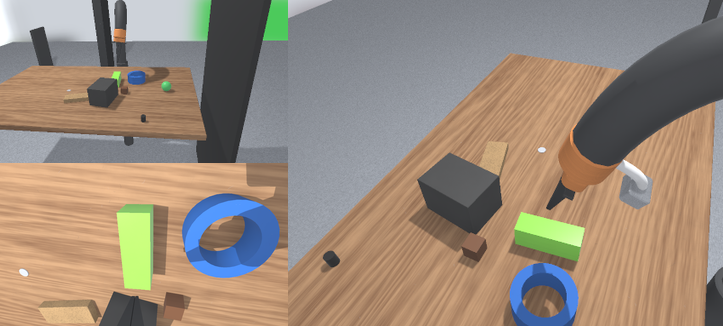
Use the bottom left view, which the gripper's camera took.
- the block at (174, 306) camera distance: 11 inches
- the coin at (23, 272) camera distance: 14 inches
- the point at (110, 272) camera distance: 12 inches
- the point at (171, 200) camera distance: 9 inches
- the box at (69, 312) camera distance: 14 inches
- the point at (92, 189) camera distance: 9 inches
